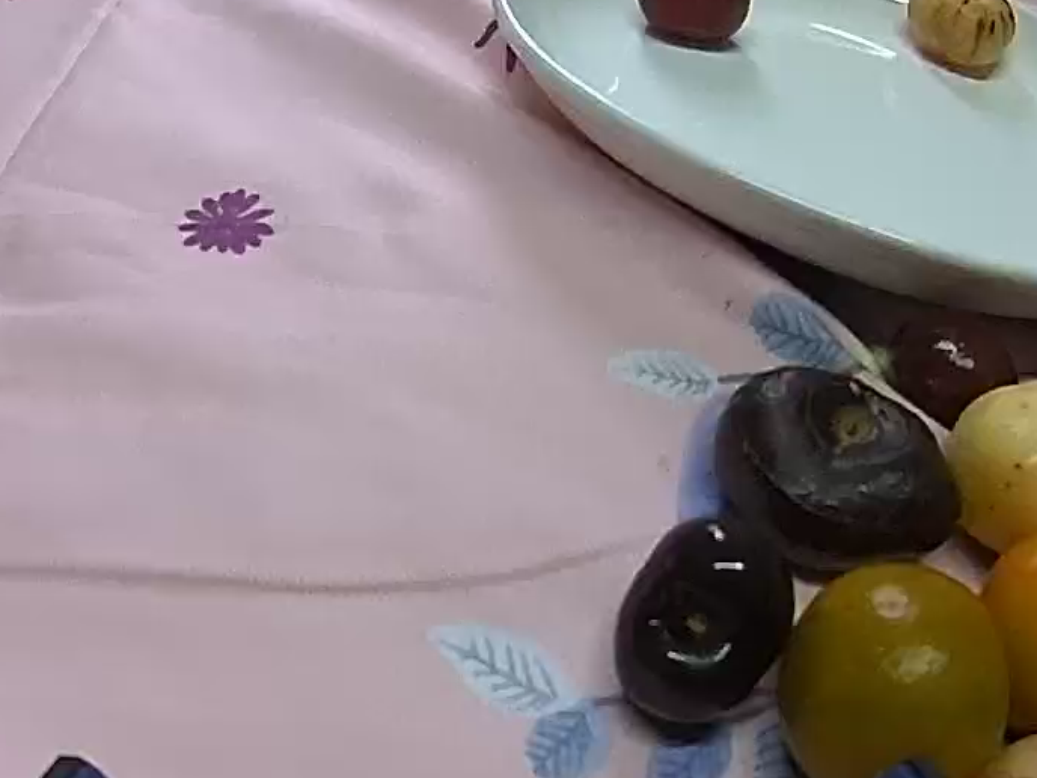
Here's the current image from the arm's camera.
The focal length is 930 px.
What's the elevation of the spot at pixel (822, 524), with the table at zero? about 1.6 cm
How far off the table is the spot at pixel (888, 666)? about 3.1 cm
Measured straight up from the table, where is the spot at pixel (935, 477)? about 2.1 cm
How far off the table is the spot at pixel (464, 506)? about 0.0 cm
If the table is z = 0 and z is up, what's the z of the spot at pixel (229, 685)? about 0.0 cm
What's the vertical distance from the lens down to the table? about 14.1 cm
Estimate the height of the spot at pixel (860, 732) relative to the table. about 2.6 cm
